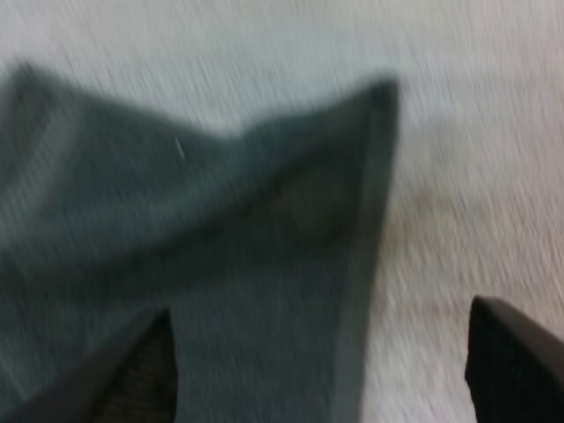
Depth of point (278, 58) minus depth of point (431, 314)? Answer in inches. Tell me briefly.
=> 1.5 inches.
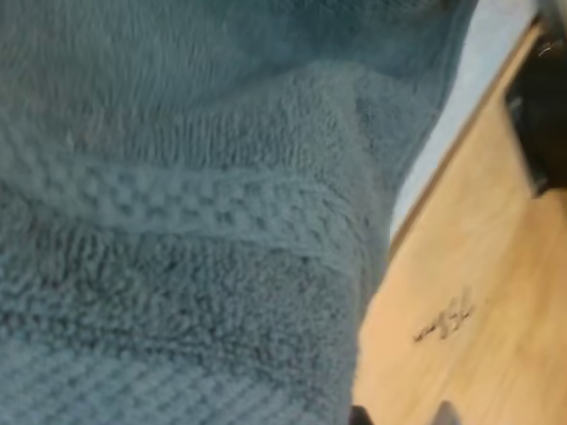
Depth of point (510, 148) minus depth of point (421, 197)? Answer in inches. Tell me briefly.
=> 2.7 inches.
